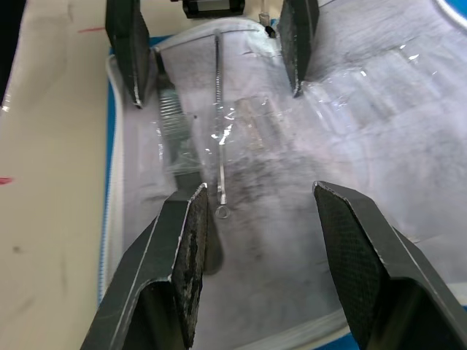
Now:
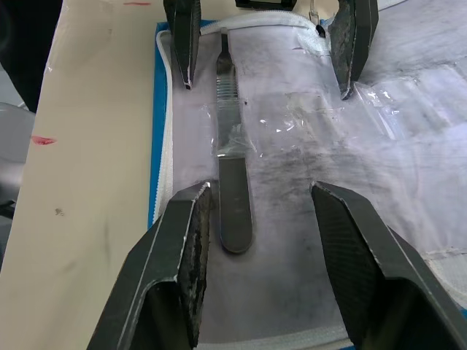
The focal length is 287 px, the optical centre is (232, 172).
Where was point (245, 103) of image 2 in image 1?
[194, 116]
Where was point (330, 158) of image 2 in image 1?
[280, 163]
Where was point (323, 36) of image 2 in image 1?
[273, 36]
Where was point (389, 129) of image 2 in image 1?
[337, 124]
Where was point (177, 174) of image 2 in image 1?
[128, 196]
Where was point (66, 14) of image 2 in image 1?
[21, 49]
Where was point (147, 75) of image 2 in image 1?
[101, 100]
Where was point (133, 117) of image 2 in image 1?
[87, 144]
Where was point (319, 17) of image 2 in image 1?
[270, 18]
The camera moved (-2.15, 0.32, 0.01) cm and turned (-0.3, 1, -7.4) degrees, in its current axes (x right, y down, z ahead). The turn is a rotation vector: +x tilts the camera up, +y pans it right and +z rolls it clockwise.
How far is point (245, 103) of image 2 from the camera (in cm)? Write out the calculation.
Match in image 1: (194, 116)
Lens distortion: small
Corrected for the turn = (194, 116) rotated by (0.3, -1, 7.4) degrees = (197, 110)
Shift in x = 197 - 245 = -48 px
Pixels from centre = 197 - 232 = -35 px
Depth = (focal length * move right - pixels from centre * move ahead) / shift = (287 * (-2.15) - (-35) * 0.01) / (-48) = (-617.05 - (-0.35)) / (-48) = -616.7 / (-48) = 12.8 cm
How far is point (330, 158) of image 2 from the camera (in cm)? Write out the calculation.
Match in image 1: (280, 163)
Lens distortion: small
Corrected for the turn = (280, 163) rotated by (0.3, -1, 7.4) degrees = (276, 167)
Shift in x = 276 - 330 = -54 px
Pixels from centre = 276 - 232 = 44 px
Depth = (focal length * move right - pixels from centre * move ahead) / shift = (287 * (-2.15) - 44 * 0.01) / (-54) = (-617.05 - 0.44) / (-54) = -617.49 / (-54) = 11.4 cm
